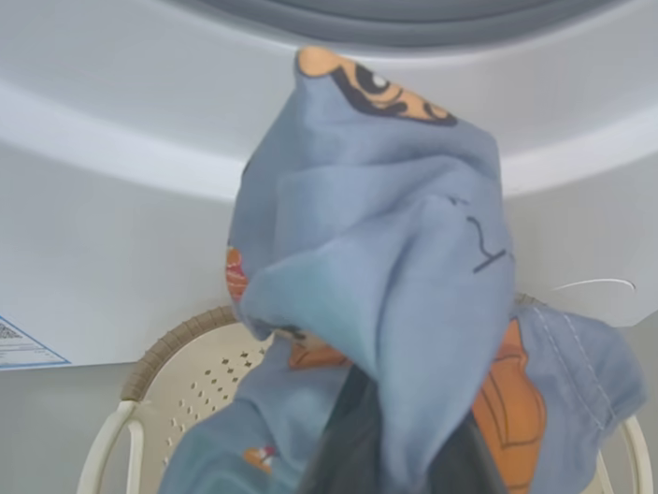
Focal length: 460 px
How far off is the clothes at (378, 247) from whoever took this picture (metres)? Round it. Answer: 0.08
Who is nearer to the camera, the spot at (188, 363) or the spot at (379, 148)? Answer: spot at (379, 148)
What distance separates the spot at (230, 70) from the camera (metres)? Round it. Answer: 0.19
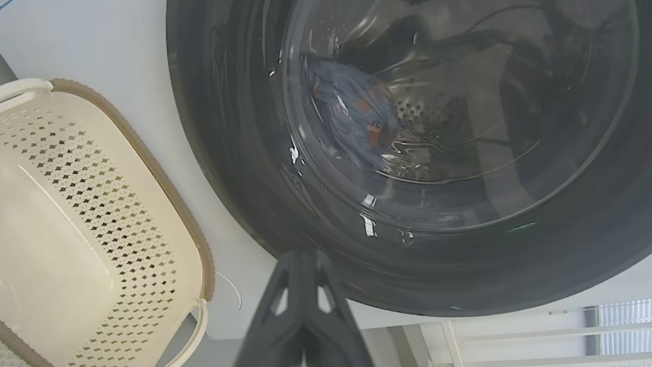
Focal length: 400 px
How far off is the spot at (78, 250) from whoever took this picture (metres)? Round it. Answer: 0.47
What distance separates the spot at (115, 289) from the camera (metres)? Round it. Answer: 0.47
